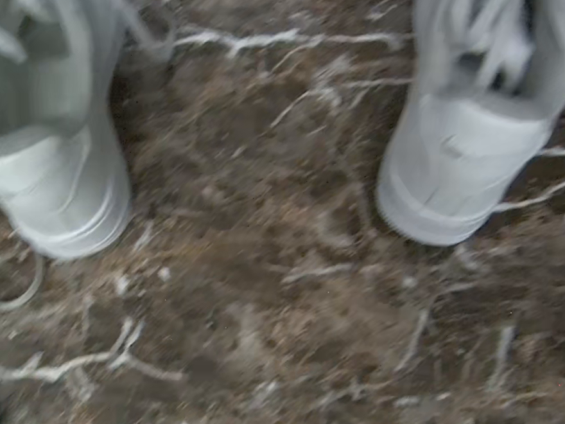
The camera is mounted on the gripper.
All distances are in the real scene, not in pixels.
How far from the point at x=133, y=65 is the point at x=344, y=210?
20.9 cm
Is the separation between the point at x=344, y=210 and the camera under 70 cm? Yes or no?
yes
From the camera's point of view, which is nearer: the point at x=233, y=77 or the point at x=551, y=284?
the point at x=551, y=284
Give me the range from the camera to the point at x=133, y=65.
36.6 cm
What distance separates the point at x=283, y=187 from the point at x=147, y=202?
10.1 cm
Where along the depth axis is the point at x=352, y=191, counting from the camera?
32.5 cm
